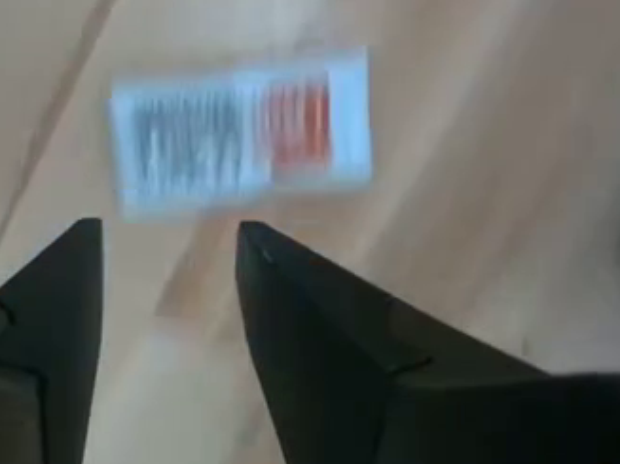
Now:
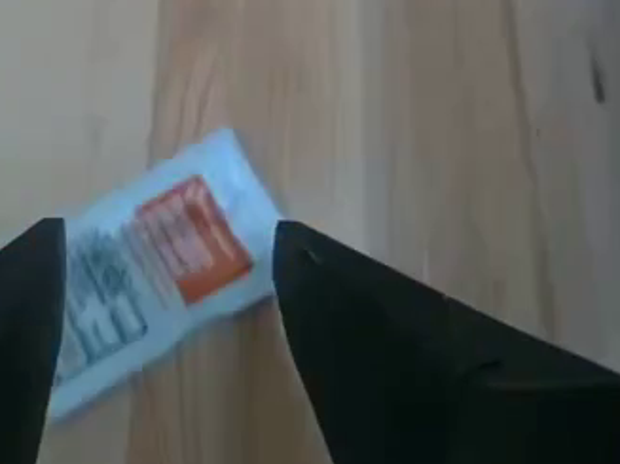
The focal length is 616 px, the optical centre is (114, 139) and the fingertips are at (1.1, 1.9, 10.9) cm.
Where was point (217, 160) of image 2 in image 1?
[345, 74]
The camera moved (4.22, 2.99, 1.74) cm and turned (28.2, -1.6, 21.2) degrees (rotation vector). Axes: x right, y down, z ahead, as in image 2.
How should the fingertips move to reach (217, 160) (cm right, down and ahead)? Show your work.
Same point in image 1: (345, 74)
Lens distortion: small
With the camera's turn undone = (345, 74) rotated by (-28.2, 1.6, -21.2) degrees = (390, 292)
Shift in x = 390 − 217 = 173 px
Pixels from centre = 390 − 114 = 276 px
Depth = (focal length × move right − pixels from centre × move ahead) / shift = (616 × 4.22 − 276 × 1.74) / 173 = (2599.52 − 480.24) / 173 = 2119.28 / 173 = 12.3 cm
Right of the camera = (x − centre x) × depth / focal length = (217 − 114) × 12.3 / 616 = 2.1 cm
Down from the camera = (y − centre y) × depth / focal length = (160 − 139) × 12.3 / 616 = 0.4 cm
Offset = (right, down, depth) − fingertips = (2.1, 0.4, 12.3) − (1.1, 1.9, 10.9) = (1.0, -1.5, 1.4) cm
If I closed now, would that point be between the fingertips? no
